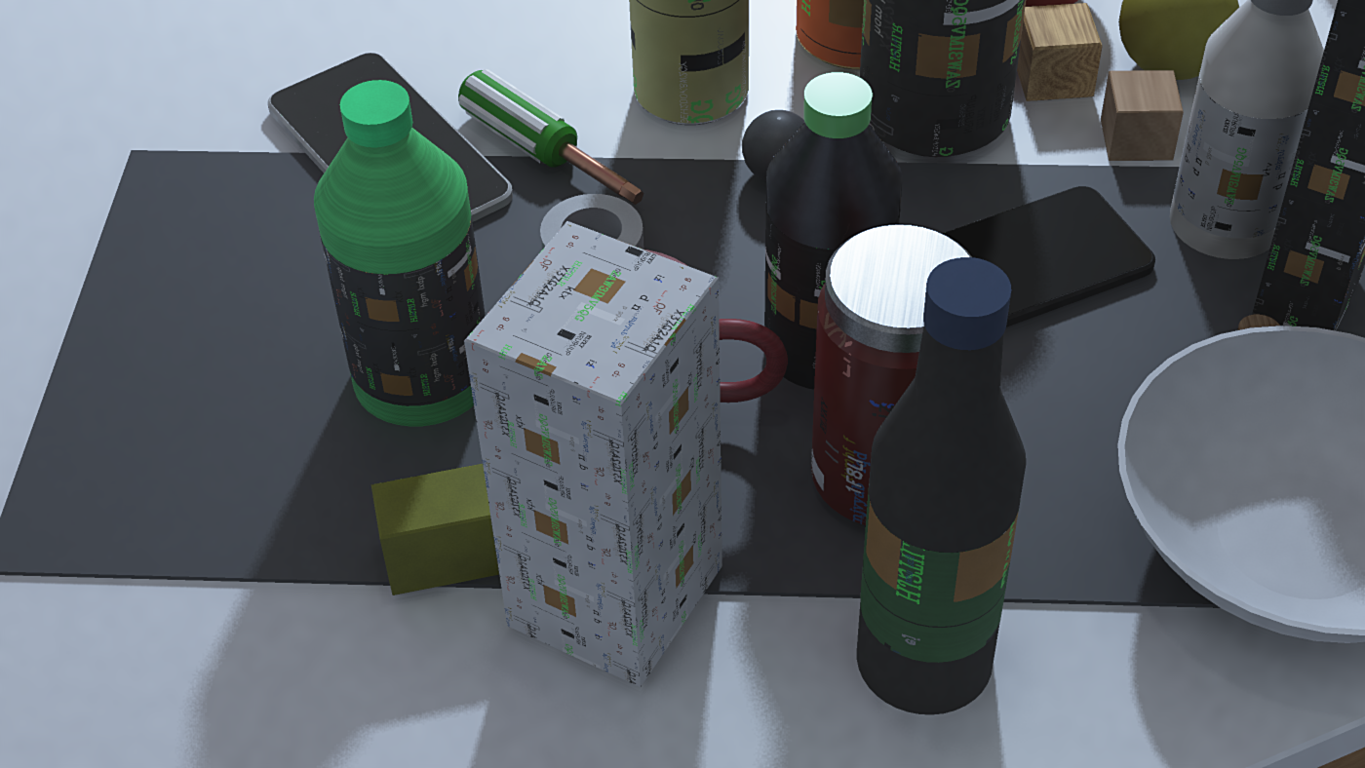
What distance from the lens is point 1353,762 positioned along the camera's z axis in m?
1.697

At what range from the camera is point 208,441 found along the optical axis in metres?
0.966

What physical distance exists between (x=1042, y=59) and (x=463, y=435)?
395mm

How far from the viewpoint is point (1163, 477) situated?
2.999ft

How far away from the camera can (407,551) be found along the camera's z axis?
0.879 m

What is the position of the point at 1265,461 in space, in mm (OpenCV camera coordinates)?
(275, 37, 936)

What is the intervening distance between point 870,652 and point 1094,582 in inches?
4.72

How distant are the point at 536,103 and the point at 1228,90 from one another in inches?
14.52

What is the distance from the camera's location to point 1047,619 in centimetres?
88.7

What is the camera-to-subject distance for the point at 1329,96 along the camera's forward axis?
89.6 cm

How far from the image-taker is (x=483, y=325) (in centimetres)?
75.4

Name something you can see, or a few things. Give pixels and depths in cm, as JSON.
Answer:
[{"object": "block", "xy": [1141, 115], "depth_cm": 106.7}]

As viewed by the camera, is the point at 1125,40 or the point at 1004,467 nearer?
the point at 1004,467

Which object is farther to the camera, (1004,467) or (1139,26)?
(1139,26)

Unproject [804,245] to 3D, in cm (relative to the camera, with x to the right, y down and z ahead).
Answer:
(5.6, -6.4, 91.0)

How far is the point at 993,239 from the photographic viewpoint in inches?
40.81

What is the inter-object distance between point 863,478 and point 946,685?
0.104 meters

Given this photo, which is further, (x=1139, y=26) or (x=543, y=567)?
(x=1139, y=26)
